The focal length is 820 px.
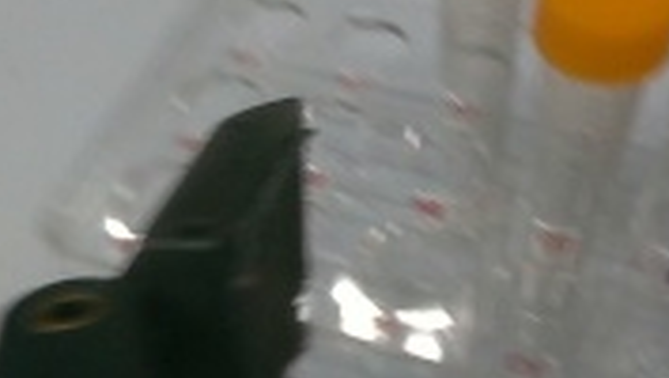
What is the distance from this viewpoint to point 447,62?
0.164 m

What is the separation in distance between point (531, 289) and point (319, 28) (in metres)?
0.073

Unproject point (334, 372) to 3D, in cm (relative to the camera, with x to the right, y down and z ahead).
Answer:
(0.1, 4.5, 20.8)

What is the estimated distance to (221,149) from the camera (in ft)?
0.291

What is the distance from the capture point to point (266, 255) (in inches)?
3.10

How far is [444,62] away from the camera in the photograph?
0.166 meters

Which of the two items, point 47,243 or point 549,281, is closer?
point 549,281

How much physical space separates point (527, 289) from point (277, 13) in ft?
0.270

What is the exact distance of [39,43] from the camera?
0.940 feet

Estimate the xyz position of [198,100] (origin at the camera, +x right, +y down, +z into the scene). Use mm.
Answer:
(-28, -19, 173)

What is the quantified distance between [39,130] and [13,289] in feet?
0.181

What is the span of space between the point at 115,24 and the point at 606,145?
204 millimetres

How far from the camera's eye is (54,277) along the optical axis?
0.235 m

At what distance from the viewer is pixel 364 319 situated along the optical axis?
0.508ft

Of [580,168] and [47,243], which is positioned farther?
[47,243]

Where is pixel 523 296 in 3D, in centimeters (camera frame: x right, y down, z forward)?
(3.5, 2.0, 15.1)

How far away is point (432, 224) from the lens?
15.3 centimetres

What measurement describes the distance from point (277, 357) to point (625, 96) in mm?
66

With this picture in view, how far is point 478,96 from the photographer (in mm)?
162
